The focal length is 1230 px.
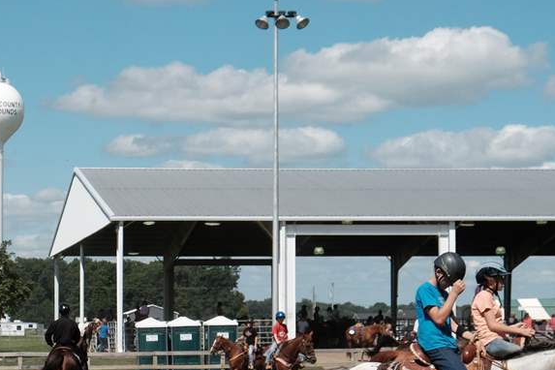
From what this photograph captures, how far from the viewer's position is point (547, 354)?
1114 centimetres

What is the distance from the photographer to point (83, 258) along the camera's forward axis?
57.6 m

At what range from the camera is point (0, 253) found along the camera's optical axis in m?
65.9

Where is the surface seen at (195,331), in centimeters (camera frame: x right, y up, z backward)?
(-282, -504, -4215)

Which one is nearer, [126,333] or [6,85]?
[126,333]

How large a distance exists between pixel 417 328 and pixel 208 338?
3208 centimetres

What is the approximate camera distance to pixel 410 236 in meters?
54.0

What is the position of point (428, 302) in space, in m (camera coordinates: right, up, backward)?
(1.28, -1.00, -10.52)

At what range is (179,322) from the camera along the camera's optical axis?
4275 cm

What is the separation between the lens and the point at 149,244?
2460 inches

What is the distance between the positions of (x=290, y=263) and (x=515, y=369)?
3646cm

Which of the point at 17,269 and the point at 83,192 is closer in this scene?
the point at 83,192

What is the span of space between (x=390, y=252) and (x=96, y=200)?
20.2 metres

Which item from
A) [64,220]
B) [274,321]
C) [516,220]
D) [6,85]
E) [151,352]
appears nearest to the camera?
[274,321]

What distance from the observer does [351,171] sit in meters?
60.2

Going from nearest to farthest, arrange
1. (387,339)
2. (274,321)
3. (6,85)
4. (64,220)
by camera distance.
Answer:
(387,339), (274,321), (64,220), (6,85)

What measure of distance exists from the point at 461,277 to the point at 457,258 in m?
0.22

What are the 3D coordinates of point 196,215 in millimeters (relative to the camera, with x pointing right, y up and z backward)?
(-3169, -1189, -47944)

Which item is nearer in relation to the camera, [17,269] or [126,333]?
[126,333]

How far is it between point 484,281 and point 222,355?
29.9m

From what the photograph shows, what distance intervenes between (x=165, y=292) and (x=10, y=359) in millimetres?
10501

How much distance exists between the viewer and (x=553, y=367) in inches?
434

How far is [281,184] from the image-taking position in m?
56.0
